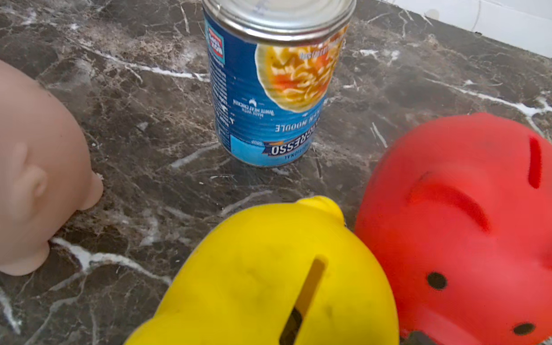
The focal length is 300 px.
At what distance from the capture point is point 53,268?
7.23 inches

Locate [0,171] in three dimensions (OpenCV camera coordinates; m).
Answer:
(-0.119, 0.000, 0.126)

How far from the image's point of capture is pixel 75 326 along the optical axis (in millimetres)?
170

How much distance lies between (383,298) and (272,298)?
4.3 centimetres

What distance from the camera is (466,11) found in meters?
0.382

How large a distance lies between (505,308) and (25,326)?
24.1cm

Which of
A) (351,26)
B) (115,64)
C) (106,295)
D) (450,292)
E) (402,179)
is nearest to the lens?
(450,292)

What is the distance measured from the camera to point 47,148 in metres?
0.144

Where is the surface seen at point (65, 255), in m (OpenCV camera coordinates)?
(-0.135, 0.050, 0.188)

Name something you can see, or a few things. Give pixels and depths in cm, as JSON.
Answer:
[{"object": "yellow piggy bank", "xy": [260, 312], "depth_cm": 9.2}, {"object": "red piggy bank", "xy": [482, 238], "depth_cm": 11.7}, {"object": "tin can", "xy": [274, 52], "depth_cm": 15.2}]

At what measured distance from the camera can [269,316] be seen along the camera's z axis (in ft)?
0.300

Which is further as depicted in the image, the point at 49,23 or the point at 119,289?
the point at 49,23

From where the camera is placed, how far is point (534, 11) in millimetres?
359

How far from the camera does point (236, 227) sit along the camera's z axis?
0.111 metres

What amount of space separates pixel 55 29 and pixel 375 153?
318 mm

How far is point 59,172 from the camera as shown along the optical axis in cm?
15.0

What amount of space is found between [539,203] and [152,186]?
0.218 m

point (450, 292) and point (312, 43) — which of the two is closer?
point (450, 292)
